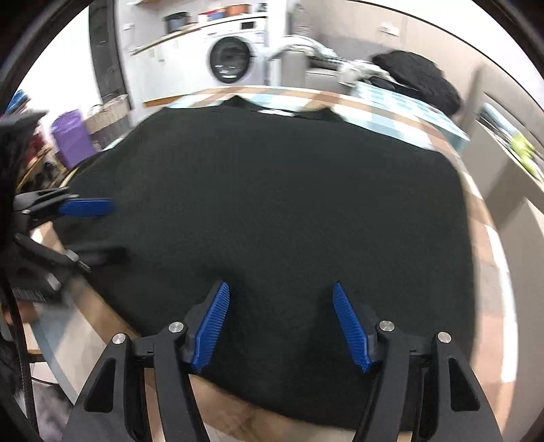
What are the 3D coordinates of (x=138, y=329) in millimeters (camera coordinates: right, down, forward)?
(-99, 68, 109)

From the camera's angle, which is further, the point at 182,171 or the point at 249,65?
the point at 249,65

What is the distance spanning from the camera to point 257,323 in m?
0.118

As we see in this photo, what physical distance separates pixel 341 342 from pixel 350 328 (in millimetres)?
35

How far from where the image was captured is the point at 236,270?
0.139 meters

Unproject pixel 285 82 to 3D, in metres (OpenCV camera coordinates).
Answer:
(0.041, -1.302, 1.451)

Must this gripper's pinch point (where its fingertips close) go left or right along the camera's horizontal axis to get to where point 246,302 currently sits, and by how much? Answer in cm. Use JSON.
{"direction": "left", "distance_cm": 2.3}

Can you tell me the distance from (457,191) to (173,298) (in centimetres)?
33.2

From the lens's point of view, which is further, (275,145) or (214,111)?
(214,111)

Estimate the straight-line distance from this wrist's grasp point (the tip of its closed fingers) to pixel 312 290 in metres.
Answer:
0.020

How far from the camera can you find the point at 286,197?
18.0 centimetres

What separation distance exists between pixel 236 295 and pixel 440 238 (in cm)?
18.6

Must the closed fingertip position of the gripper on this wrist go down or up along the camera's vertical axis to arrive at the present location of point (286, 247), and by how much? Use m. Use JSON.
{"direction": "up", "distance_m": 0.026}

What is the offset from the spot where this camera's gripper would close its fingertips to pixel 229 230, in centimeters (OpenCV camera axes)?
(-4.1, -3.8, 2.9)

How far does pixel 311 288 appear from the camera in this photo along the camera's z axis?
13.3 centimetres

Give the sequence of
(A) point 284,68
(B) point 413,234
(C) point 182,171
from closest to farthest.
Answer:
(B) point 413,234 → (C) point 182,171 → (A) point 284,68

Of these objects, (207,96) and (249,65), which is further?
(249,65)

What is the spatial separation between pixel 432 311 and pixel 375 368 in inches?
3.72

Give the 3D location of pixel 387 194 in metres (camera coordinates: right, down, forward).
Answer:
(0.108, -0.039, 0.189)

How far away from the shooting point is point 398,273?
137 millimetres

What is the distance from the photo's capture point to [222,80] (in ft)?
5.519

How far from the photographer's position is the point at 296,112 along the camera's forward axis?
1.109 feet

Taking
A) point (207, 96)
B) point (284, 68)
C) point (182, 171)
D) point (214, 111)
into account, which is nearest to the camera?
point (182, 171)

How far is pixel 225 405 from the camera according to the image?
0.089 meters

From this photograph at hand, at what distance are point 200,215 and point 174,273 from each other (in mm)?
55

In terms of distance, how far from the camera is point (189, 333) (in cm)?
7.0

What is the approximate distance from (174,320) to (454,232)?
258 mm
